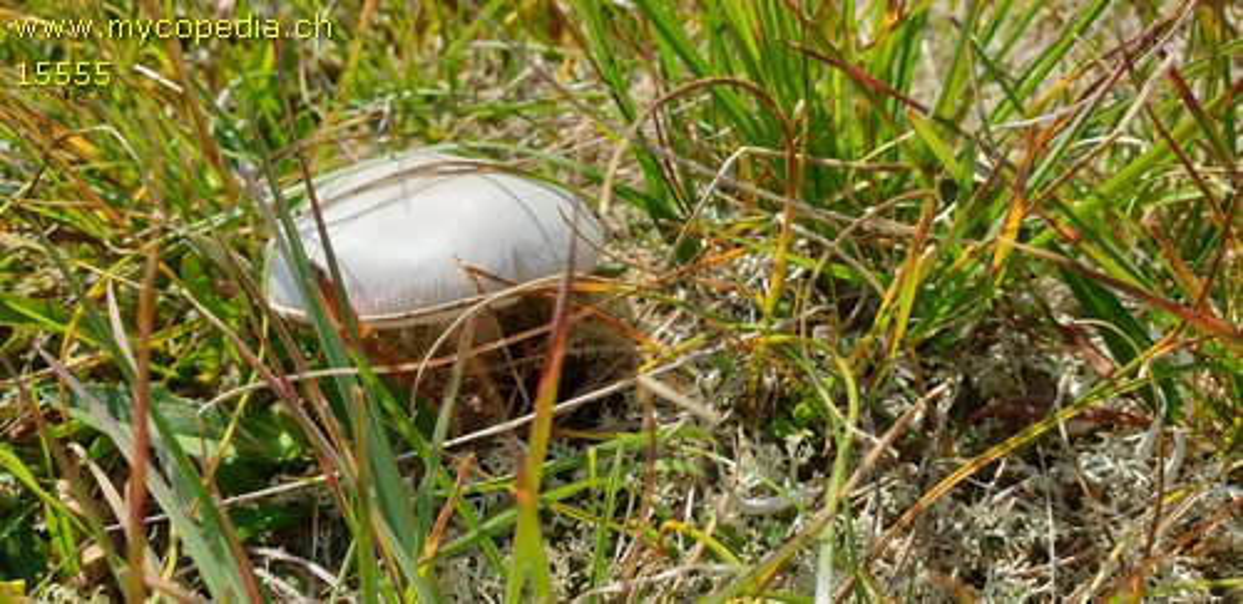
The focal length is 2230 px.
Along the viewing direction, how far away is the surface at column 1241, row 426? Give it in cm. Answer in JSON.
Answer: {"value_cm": 44.1}
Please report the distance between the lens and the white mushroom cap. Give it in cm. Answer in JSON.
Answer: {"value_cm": 45.3}
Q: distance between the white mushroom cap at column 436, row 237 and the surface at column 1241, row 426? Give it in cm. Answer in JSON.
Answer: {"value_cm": 16.5}
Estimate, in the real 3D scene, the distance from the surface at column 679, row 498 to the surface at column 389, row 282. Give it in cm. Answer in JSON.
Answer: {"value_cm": 7.3}
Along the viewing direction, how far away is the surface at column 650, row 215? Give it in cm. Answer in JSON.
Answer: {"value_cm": 48.9}
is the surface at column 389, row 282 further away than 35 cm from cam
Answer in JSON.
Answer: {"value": true}
